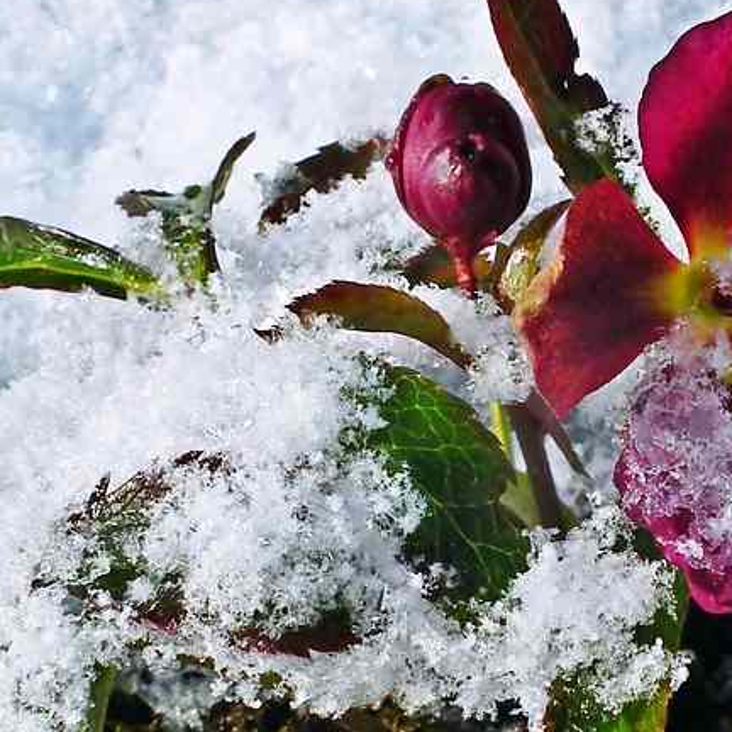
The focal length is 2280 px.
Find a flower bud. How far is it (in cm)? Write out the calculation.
Location: (460, 168)
Opposite edges: (449, 78), (473, 292)
Apparent size = sqrt((473 - 449)**2 + (292 - 78)**2) = 215 px
Actual size ~ 2.4 cm
Depth = focal length * actual size / apparent size = 2280 * 2.4 / 215 = 25.5 cm
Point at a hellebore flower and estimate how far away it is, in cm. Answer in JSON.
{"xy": [722, 300], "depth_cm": 24.9}
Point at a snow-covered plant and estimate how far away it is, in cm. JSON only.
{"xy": [460, 453], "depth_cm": 26.0}
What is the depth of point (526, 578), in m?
0.258
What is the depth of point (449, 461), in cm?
25.9
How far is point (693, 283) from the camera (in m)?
0.250
